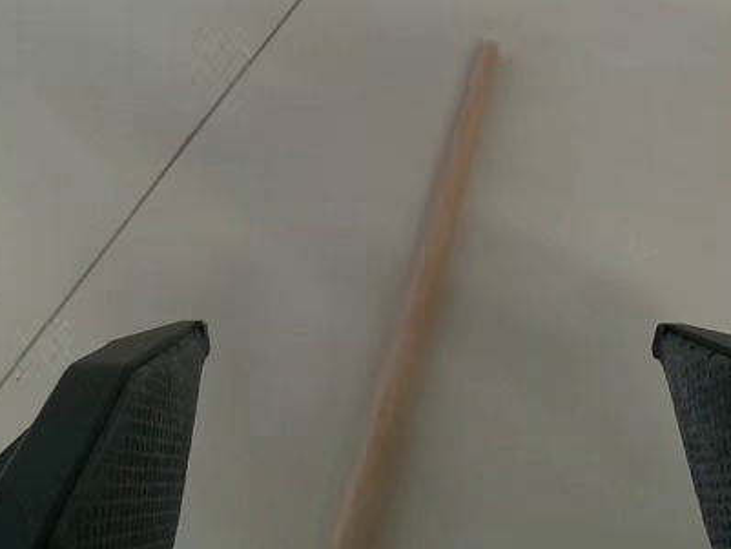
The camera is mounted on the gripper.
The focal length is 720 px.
How far away from the viewer does the point at <372, 276> sit (millimeters)? Number only.
144
depth of the point at <520, 159>
Report lengths in millimeters. Number only.
146
Does this frame include the lone light-tan wooden chopstick? Write 1 for yes and 0 for no.
1
